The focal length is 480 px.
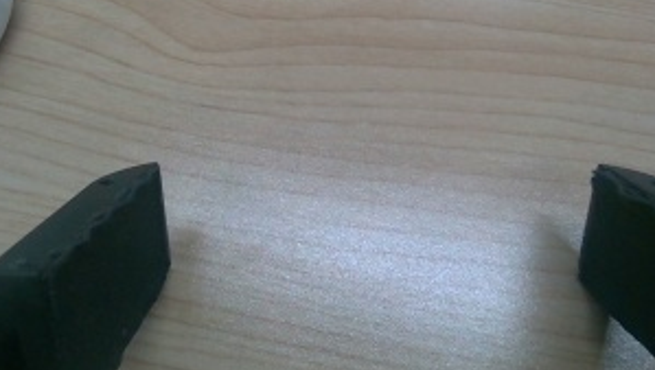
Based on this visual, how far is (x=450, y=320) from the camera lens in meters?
0.099

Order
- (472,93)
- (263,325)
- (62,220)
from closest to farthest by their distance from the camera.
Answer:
(62,220), (263,325), (472,93)

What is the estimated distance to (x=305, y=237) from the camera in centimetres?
10.6

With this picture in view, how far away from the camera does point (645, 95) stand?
12.1cm

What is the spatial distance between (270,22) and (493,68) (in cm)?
6.2

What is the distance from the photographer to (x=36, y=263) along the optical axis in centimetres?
5.8

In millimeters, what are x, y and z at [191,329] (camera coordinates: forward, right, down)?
(98, -27, 29)

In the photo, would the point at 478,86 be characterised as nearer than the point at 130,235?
No

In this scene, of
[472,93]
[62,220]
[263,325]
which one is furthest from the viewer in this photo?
[472,93]

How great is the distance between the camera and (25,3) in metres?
0.134

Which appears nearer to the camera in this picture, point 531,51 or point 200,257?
point 200,257

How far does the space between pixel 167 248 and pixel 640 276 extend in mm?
83

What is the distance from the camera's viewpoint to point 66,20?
0.131 metres

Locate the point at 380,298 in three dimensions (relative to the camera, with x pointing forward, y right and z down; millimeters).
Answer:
(101, 11, 24)

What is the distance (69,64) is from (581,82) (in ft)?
0.444

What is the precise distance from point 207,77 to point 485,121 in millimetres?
72

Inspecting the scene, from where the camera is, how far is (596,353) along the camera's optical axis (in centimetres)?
9.6

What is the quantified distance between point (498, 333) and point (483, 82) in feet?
0.205

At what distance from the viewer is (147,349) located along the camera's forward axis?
97mm

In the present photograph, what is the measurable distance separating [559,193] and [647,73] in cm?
4.6

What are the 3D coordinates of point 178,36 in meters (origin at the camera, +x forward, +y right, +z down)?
(0.129, -0.041, -0.041)

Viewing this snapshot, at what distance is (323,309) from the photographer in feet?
0.327
